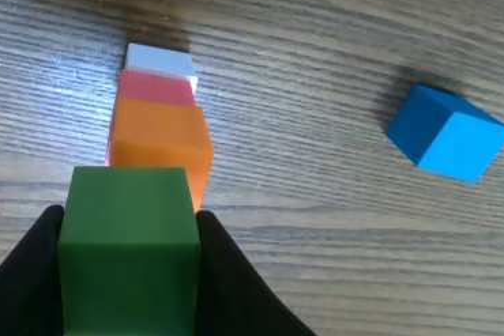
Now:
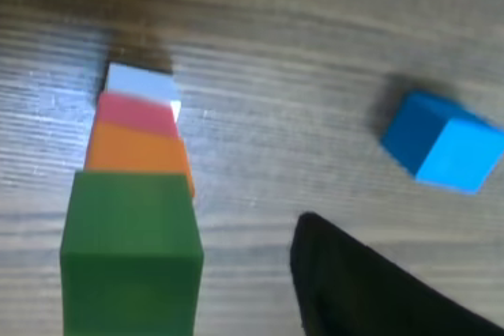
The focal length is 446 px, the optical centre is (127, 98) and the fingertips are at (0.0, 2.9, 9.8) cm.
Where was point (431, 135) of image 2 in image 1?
[435, 126]
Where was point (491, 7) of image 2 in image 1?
[501, 6]
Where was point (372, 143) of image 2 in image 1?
[378, 131]
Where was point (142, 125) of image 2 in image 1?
[161, 102]
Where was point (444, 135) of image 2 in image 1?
[447, 127]
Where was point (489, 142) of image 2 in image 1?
[490, 135]
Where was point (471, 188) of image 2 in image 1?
[470, 179]
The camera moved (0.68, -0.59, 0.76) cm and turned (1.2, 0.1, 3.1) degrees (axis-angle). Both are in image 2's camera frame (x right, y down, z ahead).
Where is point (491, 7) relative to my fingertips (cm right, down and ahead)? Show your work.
In image 1: (501, 6)
Lens distortion: small
Without the rotation = (501, 6) rotated by (-1.2, -0.1, -3.1) degrees = (493, -4)
Shift in y = -4 − 7 = -11 px
Pixels from centre = -4 − 98 = -102 px
Depth = (focal length × move down − pixels from centre × move ahead) / shift = (446 × (-0.59) − (-102) × 0.76) / (-11) = (-263.14 − (-77.52)) / (-11) = -185.62 / (-11) = 16.9 cm
Right of the camera ≈ 14.0 cm
Down from the camera ≈ -3.5 cm
Offset = (right, down, depth) − fingertips = (14.0, -3.5, 16.9) − (0.0, 2.9, 9.8) = (14.0, -6.4, 7.1) cm
Between the fingers? no
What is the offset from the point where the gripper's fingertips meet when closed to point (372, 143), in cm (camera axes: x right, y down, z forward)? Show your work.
In image 1: (378, 131)
Lens distortion: small
Without the rotation = (378, 131) rotated by (-1.2, -0.1, -3.1) degrees = (379, 127)
Shift in y = 127 − 143 = -16 px
Pixels from centre = 127 − 98 = 29 px
Depth = (focal length × move down − pixels from centre × move ahead) / shift = (446 × (-0.59) − 29 × 0.76) / (-16) = (-263.14 − 22.04) / (-16) = -285.18 / (-16) = 17.8 cm
Right of the camera = (x − centre x) × depth / focal length = (372 − 127) × 17.8 / 446 = 9.8 cm
Down from the camera = (y − centre y) × depth / focal length = (143 − 98) × 17.8 / 446 = 1.8 cm
Offset = (right, down, depth) − fingertips = (9.8, 1.8, 17.8) − (0.0, 2.9, 9.8) = (9.8, -1.1, 8.0) cm
Between the fingers? no
